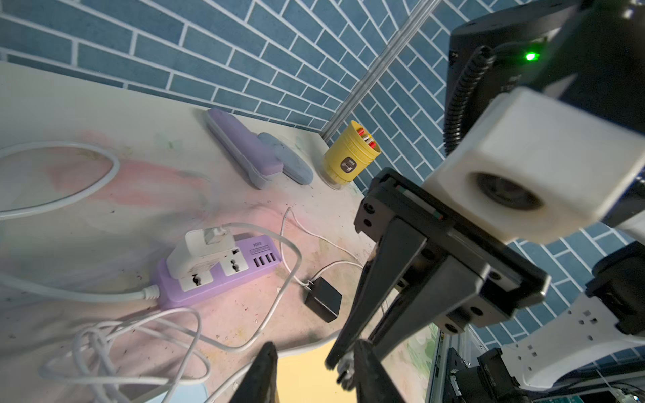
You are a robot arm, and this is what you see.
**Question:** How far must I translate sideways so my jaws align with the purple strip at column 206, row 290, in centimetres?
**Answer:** left: 11.9

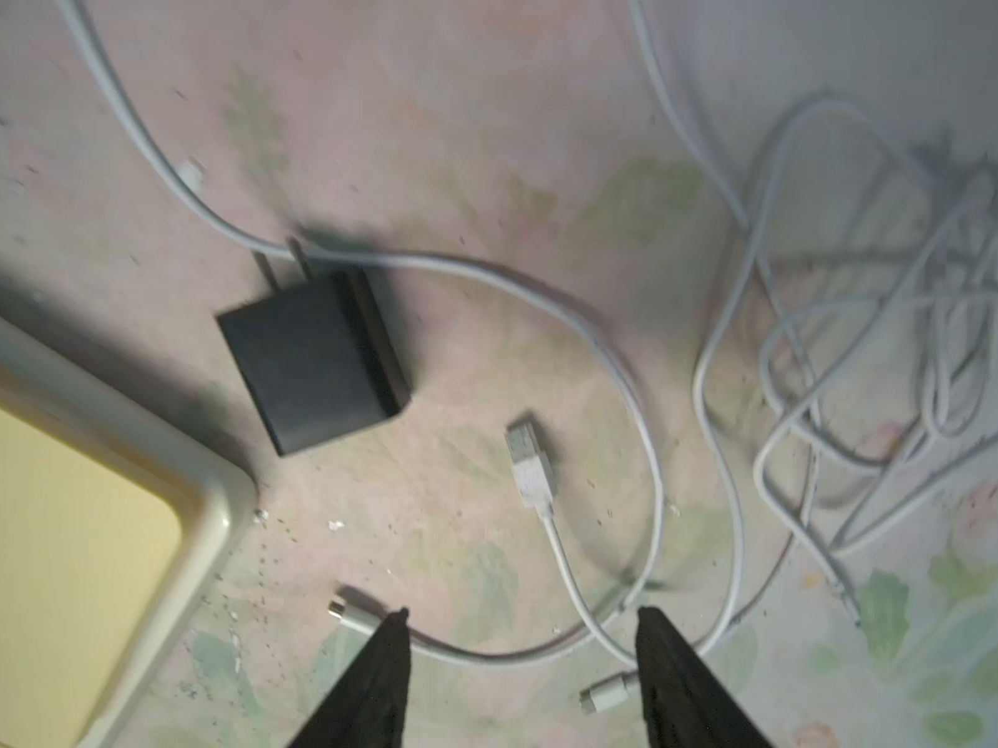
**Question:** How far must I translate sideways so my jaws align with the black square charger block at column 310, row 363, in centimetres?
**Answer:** left: 7.0

